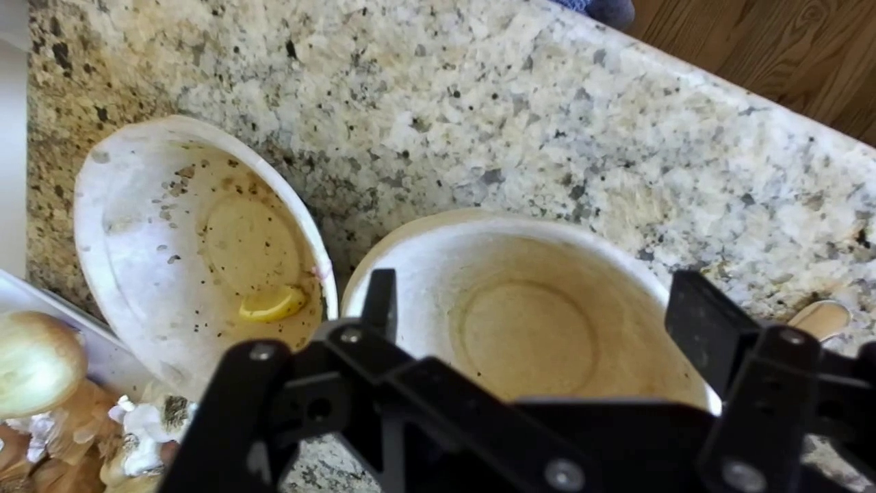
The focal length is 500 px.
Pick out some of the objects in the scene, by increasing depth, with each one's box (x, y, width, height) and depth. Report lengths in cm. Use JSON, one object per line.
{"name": "wooden spoon", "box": [788, 300, 64, 42], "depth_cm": 25.7}
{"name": "white bowl", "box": [342, 210, 378, 203], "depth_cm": 31.4}
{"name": "yellow lemon wedge", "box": [239, 285, 69, 38], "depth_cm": 35.8}
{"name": "white bowl", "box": [74, 116, 263, 285], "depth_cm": 37.9}
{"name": "onion", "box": [0, 312, 88, 107], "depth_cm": 41.1}
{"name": "garlic bulb", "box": [101, 387, 96, 99], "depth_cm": 41.3}
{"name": "onion", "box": [99, 444, 30, 43], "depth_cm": 45.0}
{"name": "onion", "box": [47, 379, 74, 86], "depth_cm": 46.4}
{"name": "white tray", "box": [0, 269, 157, 132], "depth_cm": 46.6}
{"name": "onion", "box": [0, 425, 32, 56], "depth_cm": 47.9}
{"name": "garlic bulb", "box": [5, 412, 50, 52], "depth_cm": 48.0}

